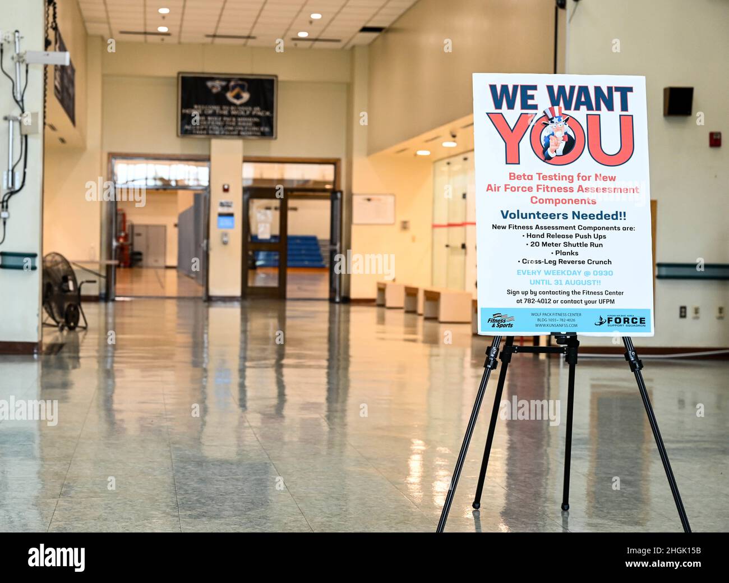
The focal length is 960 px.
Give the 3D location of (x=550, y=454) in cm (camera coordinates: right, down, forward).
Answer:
(94, 82, 489)

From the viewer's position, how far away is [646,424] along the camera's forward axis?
5.80 meters

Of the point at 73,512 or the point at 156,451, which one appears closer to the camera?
the point at 73,512

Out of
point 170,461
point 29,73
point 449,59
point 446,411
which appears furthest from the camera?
point 449,59

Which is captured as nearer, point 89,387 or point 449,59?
point 89,387

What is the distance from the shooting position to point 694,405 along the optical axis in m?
6.59

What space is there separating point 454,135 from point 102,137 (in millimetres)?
7332

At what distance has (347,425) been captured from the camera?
5590 mm

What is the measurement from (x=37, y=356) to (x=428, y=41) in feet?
26.2

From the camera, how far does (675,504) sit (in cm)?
387

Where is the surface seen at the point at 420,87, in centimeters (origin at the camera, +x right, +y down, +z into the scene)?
(85, -305, 1447)

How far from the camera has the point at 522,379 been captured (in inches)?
303

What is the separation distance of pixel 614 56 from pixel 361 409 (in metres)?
5.14

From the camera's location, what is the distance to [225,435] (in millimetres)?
5215

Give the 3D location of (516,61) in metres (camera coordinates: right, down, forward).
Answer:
(1.66, -2.52, 10.58)

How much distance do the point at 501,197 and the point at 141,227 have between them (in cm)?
3593

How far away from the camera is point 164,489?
399cm

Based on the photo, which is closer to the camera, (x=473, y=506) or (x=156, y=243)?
(x=473, y=506)

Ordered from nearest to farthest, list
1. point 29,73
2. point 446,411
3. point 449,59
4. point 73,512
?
point 73,512
point 446,411
point 29,73
point 449,59

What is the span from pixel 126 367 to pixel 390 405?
8.83 feet

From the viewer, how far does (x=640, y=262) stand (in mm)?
3662

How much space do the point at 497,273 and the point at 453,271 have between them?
13.0 metres

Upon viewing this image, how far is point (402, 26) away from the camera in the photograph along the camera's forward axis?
1567 cm
